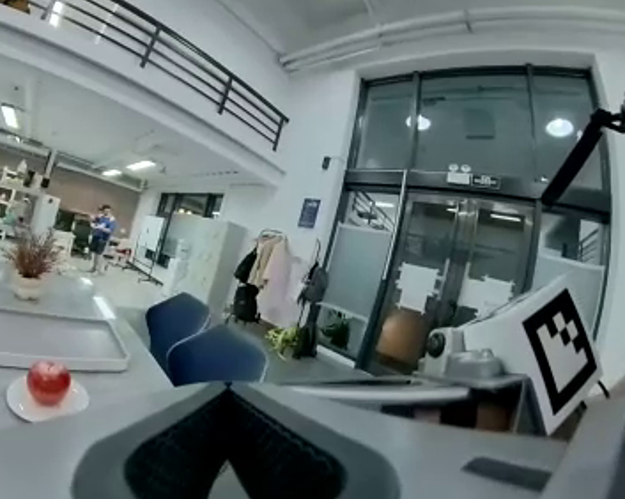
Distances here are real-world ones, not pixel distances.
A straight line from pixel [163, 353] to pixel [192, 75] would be 3489 millimetres long.
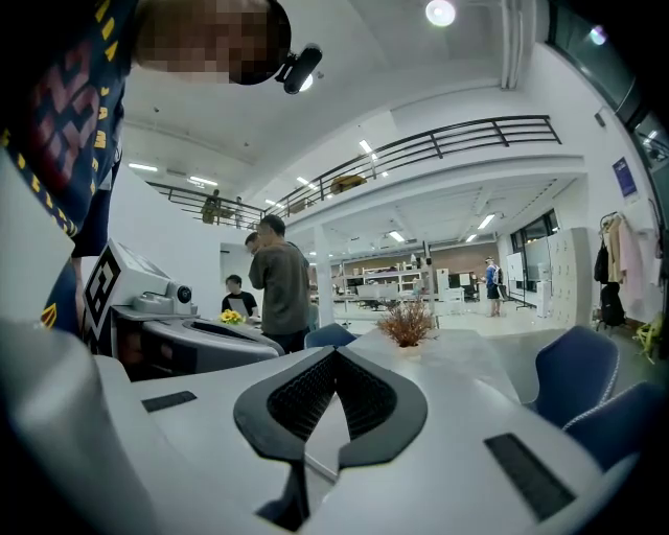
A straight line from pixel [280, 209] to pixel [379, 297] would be 4134 millimetres long.
